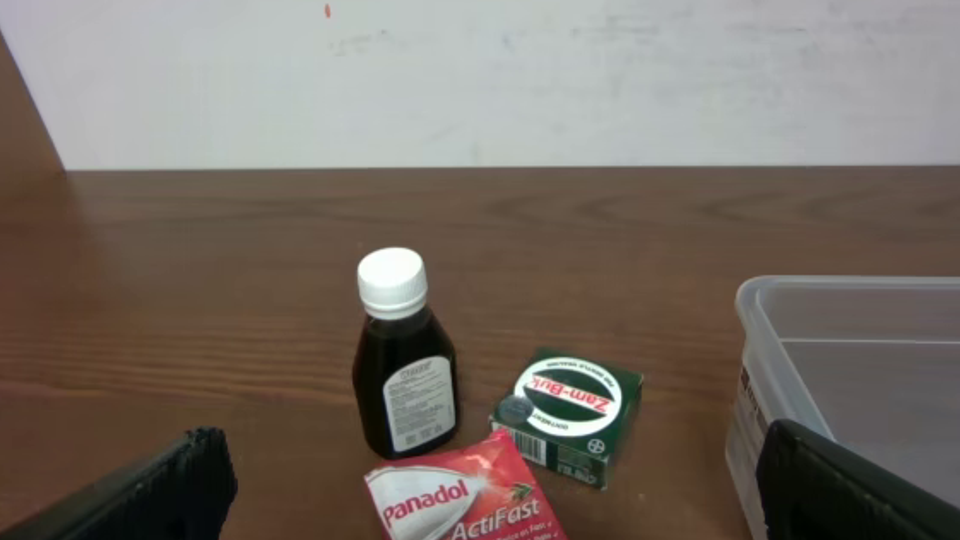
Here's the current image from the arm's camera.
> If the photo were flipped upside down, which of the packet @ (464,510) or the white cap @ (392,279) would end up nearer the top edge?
the packet
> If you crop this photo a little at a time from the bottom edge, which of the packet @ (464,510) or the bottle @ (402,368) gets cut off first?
the packet
